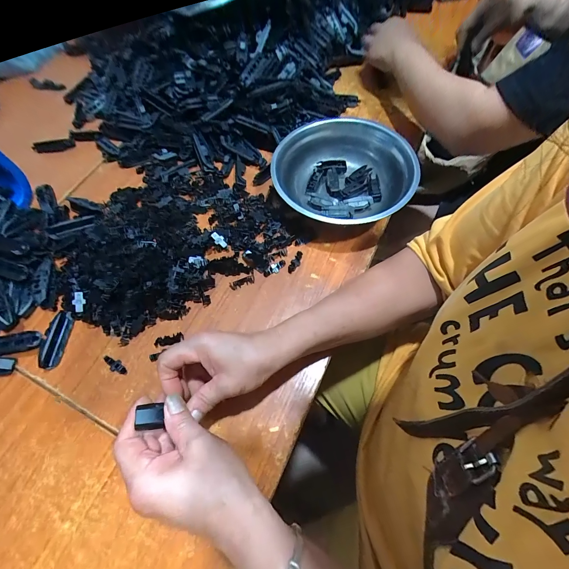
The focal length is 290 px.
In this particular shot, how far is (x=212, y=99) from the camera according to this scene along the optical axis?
510 millimetres

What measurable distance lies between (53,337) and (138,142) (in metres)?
0.360

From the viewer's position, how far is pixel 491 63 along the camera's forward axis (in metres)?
0.798

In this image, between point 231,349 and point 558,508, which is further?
point 231,349

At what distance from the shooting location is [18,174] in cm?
46.7

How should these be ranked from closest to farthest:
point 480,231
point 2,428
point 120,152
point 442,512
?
point 442,512
point 480,231
point 2,428
point 120,152

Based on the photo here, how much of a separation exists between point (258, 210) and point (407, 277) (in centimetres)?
23.6

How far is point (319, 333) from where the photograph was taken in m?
0.305

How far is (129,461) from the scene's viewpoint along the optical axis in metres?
0.226

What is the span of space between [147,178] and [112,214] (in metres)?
0.086

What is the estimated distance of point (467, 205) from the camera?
0.297 m

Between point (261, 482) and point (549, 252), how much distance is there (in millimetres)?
319

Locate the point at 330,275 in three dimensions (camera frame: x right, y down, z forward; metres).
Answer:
(0.065, -0.013, 0.403)

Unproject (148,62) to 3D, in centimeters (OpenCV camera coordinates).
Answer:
(-26.4, -43.1, 56.2)

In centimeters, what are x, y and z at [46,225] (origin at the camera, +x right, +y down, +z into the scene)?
(-37.3, -9.2, 45.3)

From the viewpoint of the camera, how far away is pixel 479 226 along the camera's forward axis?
0.272 meters

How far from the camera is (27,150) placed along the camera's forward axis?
552 millimetres

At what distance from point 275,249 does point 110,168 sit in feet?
1.191

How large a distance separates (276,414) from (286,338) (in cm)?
9.9

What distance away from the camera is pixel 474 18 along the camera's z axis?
55.8cm

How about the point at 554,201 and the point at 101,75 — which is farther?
the point at 101,75

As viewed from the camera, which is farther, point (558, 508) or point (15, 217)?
point (15, 217)

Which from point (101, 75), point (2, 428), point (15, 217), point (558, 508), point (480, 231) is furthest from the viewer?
point (101, 75)
